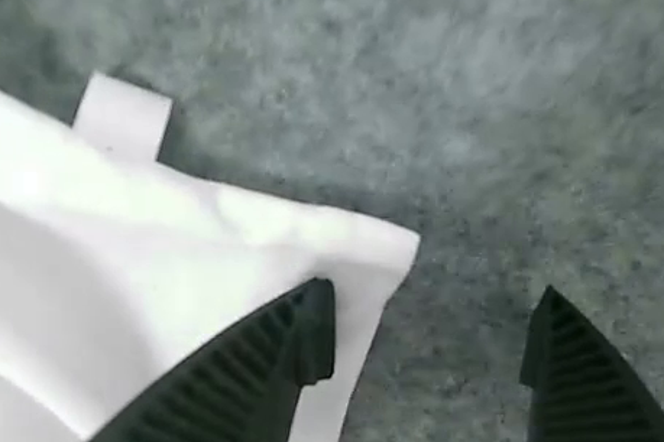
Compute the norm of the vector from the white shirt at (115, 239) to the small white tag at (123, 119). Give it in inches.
0.8 in.
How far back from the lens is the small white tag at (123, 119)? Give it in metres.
0.113 m.
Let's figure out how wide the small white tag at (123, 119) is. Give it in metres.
0.015 m.
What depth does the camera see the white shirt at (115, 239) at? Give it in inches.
4.4 in.
